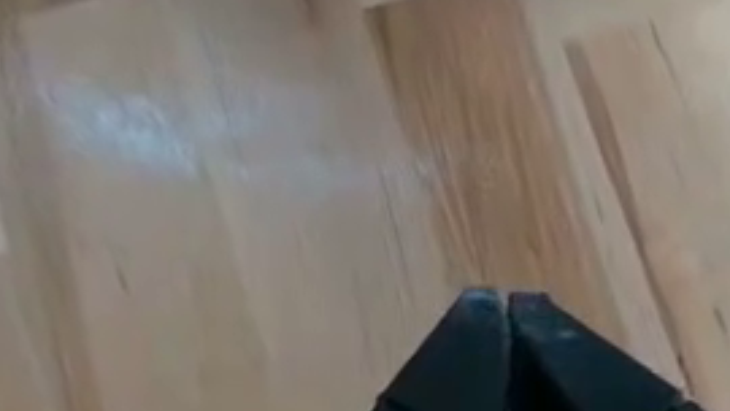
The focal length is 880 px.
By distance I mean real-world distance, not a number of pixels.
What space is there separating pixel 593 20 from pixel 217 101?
9.2cm

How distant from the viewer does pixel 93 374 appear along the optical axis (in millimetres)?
188

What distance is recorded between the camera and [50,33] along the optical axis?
19.8 cm

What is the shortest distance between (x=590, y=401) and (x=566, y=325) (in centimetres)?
2.0

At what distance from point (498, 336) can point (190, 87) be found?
127 millimetres

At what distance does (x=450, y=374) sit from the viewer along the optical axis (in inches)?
3.17

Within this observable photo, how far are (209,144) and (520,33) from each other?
7.7 centimetres

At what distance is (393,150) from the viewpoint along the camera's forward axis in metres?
0.20

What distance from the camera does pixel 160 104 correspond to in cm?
19.7

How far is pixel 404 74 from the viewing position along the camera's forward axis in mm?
203

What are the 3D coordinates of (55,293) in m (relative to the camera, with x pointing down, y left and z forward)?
(0.018, 0.065, 0.190)

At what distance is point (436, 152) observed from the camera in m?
0.20

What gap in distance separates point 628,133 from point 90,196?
12.3 cm

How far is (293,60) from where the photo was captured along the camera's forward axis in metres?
0.20

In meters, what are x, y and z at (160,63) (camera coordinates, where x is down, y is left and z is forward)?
(-0.032, 0.045, 0.199)

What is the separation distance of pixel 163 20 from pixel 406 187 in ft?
0.22

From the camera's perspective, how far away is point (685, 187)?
0.672 ft

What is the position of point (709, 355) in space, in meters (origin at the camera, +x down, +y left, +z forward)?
(0.035, -0.080, 0.199)
